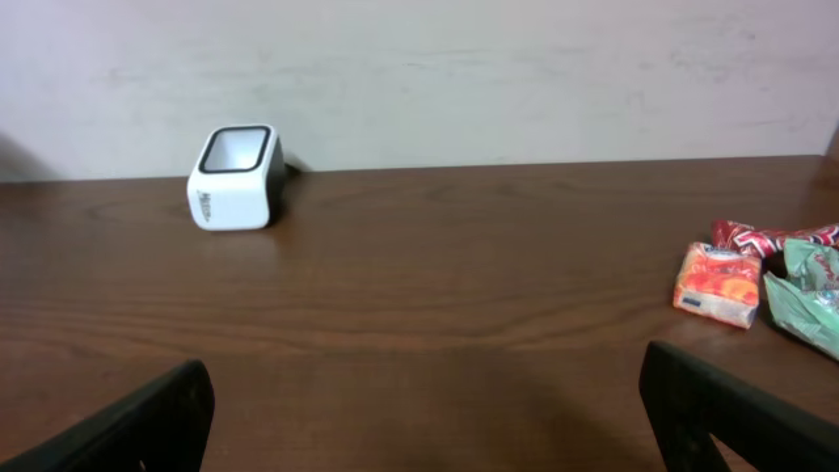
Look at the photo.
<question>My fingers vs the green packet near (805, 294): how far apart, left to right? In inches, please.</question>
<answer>Roughly 10.7 inches right for the green packet near (805, 294).</answer>
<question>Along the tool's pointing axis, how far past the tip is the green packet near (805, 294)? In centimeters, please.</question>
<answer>Around 18.2 centimeters forward.</answer>
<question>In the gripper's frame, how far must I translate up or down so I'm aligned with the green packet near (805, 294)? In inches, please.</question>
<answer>In the tool frame, the vertical correction needed to align with the green packet near (805, 294) is 3.5 inches down.</answer>
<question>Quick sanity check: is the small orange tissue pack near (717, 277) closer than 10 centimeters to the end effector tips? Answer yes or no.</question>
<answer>no</answer>
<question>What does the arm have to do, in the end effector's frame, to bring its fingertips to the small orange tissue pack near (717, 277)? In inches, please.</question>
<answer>Measured from the fingertips in the gripper's frame, the small orange tissue pack near (717, 277) lies 9.4 inches right, 3.9 inches down and 8.7 inches forward.</answer>
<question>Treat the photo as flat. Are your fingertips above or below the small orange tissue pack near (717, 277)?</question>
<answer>The fingertips appear below the small orange tissue pack near (717, 277) in the photo.</answer>
